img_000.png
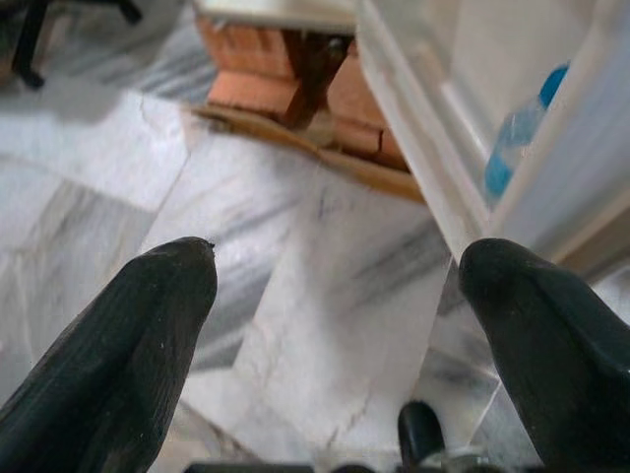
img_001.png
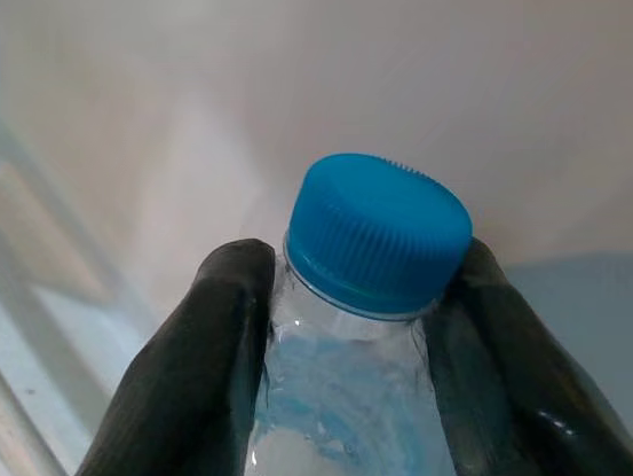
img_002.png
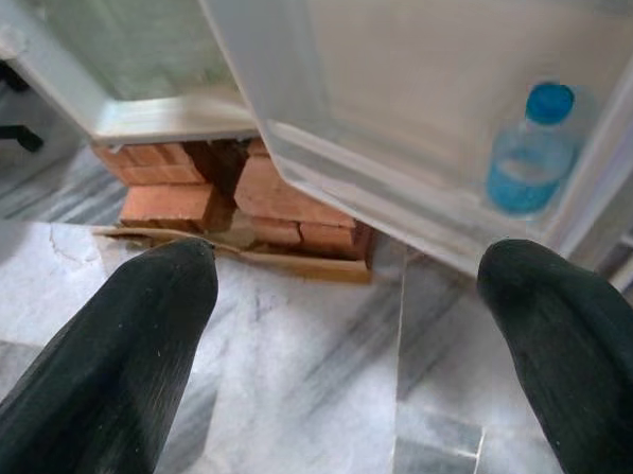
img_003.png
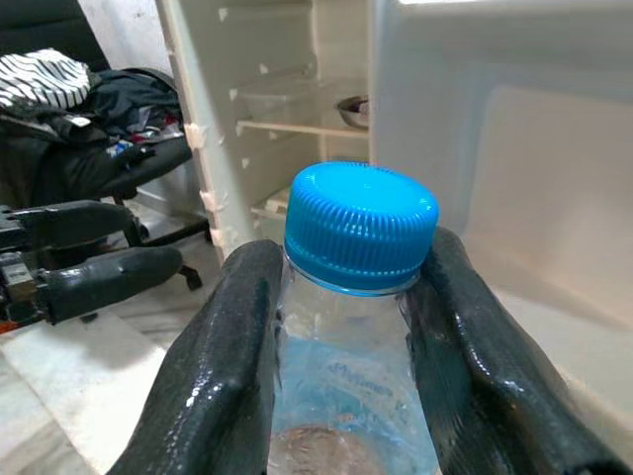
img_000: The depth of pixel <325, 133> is 0.880 m.
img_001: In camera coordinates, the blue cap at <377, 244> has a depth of 0.070 m.
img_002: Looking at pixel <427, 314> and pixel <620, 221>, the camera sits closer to pixel <620, 221>.
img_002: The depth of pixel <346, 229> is 0.745 m.
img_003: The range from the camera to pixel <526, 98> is 0.280 m.
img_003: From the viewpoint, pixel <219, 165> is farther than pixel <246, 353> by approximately 0.675 m.
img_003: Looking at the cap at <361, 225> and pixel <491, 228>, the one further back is pixel <491, 228>.
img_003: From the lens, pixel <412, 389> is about 0.093 m away.
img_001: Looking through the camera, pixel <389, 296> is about 0.073 m away.
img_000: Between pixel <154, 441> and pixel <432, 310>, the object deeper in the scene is pixel <432, 310>.
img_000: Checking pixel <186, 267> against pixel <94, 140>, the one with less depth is pixel <186, 267>.
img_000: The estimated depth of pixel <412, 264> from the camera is 0.742 m.
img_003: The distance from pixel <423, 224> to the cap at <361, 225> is 0.012 m.
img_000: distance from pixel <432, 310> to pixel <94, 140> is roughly 0.917 m
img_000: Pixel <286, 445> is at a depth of 0.676 m.
